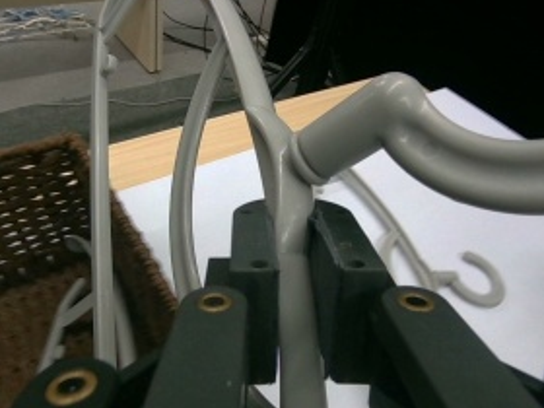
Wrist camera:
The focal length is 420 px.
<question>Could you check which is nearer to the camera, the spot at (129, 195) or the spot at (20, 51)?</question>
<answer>The spot at (129, 195)</answer>
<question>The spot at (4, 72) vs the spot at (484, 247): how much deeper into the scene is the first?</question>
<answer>About 1124 mm</answer>
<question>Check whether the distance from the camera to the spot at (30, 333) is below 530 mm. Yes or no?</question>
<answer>Yes</answer>
